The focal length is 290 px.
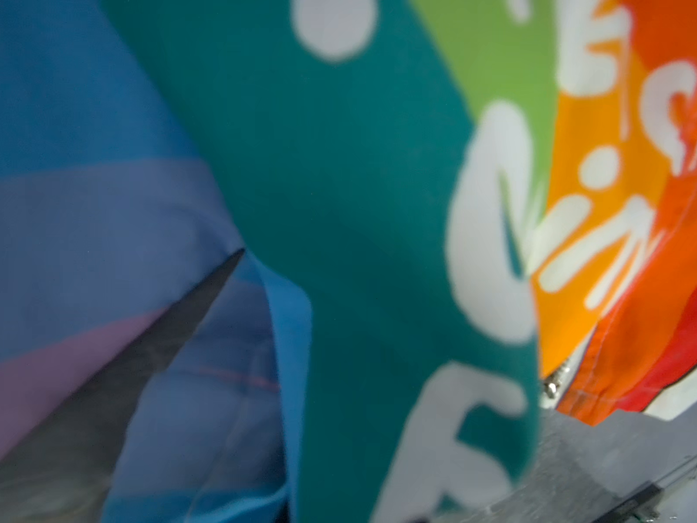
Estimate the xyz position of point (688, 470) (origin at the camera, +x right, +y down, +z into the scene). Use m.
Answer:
(0.529, 0.304, 0.468)

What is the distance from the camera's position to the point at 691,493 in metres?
0.524

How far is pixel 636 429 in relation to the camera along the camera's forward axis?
0.290 metres

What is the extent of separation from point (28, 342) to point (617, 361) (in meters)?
0.232

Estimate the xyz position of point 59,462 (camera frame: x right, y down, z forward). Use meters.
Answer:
(-0.077, 0.050, 0.078)

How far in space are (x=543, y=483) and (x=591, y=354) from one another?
136 mm

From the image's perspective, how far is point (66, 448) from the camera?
7.7 centimetres

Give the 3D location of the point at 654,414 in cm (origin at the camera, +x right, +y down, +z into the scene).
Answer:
(18.7, 8.7, 18.2)

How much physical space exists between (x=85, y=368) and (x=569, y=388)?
0.704 ft

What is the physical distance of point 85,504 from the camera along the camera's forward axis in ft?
0.275

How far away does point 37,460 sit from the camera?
0.075 meters

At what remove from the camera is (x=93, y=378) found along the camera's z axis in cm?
7.6

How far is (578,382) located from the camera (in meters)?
0.163

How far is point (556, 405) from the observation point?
0.174 metres

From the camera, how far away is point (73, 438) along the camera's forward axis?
7.7 centimetres

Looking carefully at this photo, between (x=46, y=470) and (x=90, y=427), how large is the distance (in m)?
0.014

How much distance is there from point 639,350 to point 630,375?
0.014 m
